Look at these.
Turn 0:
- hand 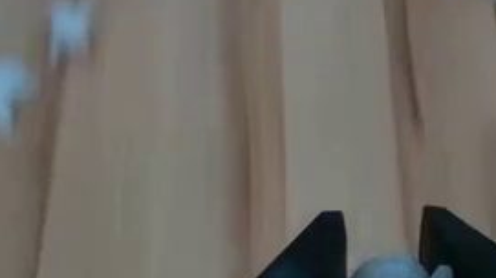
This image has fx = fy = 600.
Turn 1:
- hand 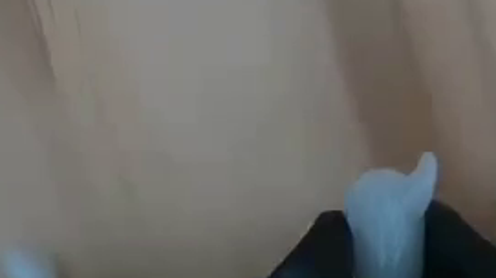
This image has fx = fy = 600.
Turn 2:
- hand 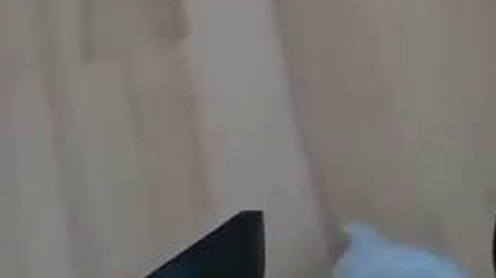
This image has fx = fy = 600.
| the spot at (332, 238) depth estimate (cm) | 13.8 |
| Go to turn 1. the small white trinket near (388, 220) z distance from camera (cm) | 10.1 |
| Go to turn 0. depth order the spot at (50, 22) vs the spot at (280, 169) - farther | spot at (50, 22) |
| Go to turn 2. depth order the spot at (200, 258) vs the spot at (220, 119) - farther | spot at (220, 119) |
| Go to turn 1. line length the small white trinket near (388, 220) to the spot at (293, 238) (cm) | 13.1 |
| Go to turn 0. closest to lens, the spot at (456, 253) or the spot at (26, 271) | spot at (456, 253) |
